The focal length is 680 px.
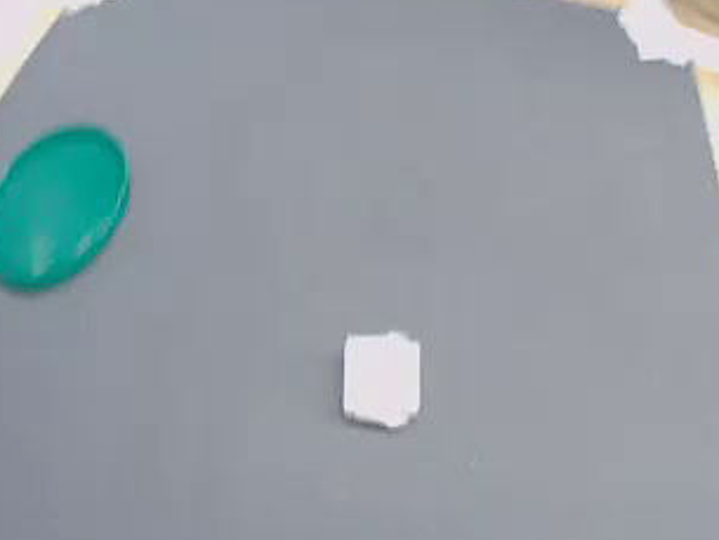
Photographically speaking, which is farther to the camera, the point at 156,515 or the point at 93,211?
the point at 93,211

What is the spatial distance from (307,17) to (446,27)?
0.072 metres

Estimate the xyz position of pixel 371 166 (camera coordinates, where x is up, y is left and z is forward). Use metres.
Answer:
(0.042, -0.004, 0.269)

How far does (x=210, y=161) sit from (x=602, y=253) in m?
0.163

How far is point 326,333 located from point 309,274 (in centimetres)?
2.4

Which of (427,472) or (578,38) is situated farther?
(578,38)

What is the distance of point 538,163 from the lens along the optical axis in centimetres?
27.0

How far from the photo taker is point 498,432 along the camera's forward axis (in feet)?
0.701

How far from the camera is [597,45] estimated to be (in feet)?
1.033

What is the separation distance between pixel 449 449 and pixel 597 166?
13.9 centimetres

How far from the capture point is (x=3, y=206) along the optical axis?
26.1 cm

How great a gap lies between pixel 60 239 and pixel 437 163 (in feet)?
0.540

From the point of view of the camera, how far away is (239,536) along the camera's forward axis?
0.196 m

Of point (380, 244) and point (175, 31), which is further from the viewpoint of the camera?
point (175, 31)

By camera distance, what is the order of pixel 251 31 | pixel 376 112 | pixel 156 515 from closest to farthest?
pixel 156 515, pixel 376 112, pixel 251 31

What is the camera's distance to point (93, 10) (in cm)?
34.2

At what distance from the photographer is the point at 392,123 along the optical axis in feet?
0.922

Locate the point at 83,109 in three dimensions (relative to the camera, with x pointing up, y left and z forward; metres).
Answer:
(0.082, 0.144, 0.294)

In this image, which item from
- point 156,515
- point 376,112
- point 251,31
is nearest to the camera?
point 156,515

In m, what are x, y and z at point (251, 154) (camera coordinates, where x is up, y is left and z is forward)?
(0.048, 0.046, 0.273)

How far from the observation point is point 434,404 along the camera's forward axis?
219 millimetres

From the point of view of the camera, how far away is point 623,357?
22.6 cm

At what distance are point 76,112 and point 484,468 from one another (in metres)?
0.252
